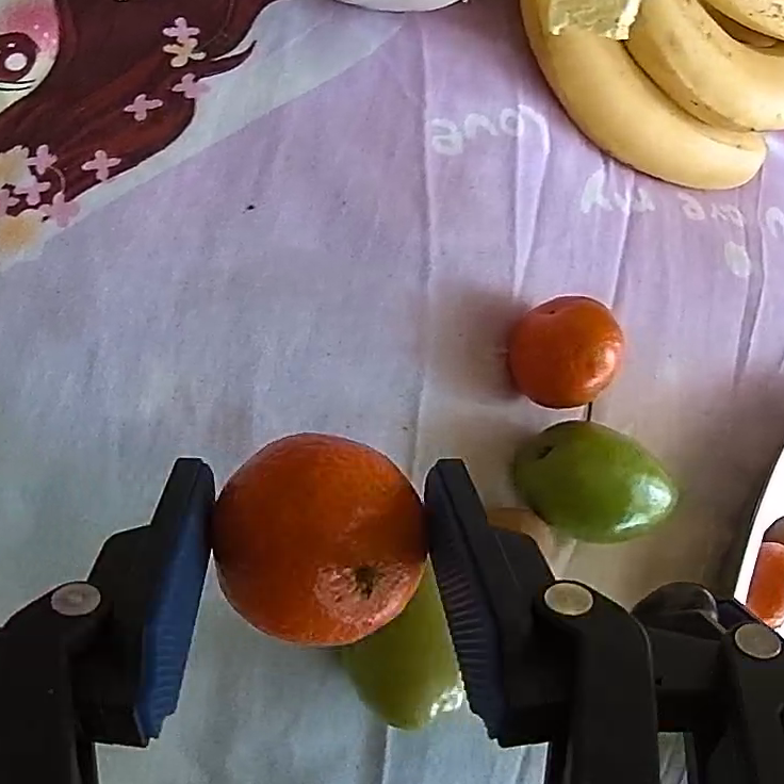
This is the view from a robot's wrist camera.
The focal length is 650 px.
Q: Give me the width of the orange located at 319,546, please. I need it in m. Digits only.
A: 0.04
Q: I'm wondering how far the orange located at 319,546 is from the green fruit located at 580,474. I need it in m. Digits only.
A: 0.11
Q: Which of these two is further from the camera: the green fruit located at 580,474, the orange located at 319,546?
A: green fruit
